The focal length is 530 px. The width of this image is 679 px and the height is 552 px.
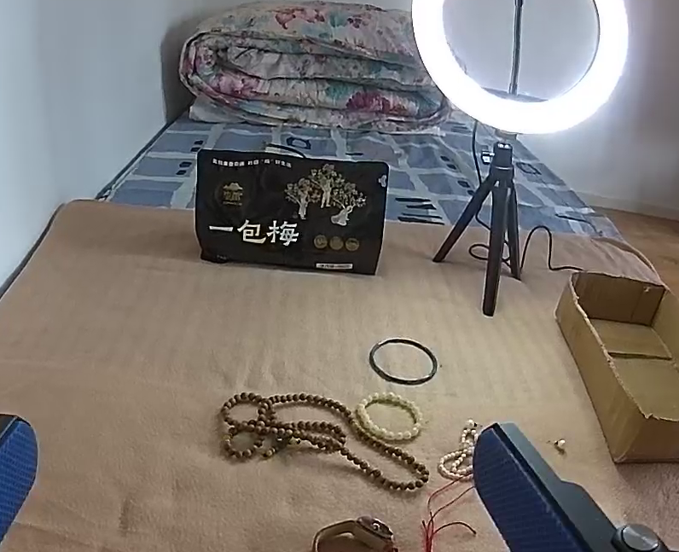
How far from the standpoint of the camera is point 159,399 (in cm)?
44.2

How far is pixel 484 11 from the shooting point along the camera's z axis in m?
1.65

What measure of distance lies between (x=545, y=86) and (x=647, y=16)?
1679 mm

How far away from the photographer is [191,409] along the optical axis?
1.441ft

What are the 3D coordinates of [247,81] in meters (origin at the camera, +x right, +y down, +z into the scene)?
(-0.220, -0.493, 1.253)

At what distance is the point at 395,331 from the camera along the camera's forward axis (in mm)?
578

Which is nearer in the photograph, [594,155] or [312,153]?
[312,153]

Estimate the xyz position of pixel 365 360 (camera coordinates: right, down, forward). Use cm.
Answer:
(2.7, 8.5, 52.9)

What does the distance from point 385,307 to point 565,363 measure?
0.22 m

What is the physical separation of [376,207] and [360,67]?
0.77 metres

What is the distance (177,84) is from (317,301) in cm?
101.9

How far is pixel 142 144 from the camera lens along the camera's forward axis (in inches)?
43.83

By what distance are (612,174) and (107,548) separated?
221.2 centimetres

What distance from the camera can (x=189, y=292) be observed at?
1.961 ft

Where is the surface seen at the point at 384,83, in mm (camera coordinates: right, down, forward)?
(127, -495, 1298)

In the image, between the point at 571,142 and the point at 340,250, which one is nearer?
the point at 340,250

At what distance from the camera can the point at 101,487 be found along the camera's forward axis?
34.9cm

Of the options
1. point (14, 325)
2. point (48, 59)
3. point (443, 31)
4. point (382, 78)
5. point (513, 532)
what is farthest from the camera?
point (382, 78)

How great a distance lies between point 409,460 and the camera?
416mm

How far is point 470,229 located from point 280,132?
0.62m

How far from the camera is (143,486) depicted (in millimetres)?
359

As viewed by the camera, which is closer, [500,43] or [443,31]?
[443,31]

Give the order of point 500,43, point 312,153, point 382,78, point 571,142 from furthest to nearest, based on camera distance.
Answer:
point 571,142 → point 500,43 → point 382,78 → point 312,153
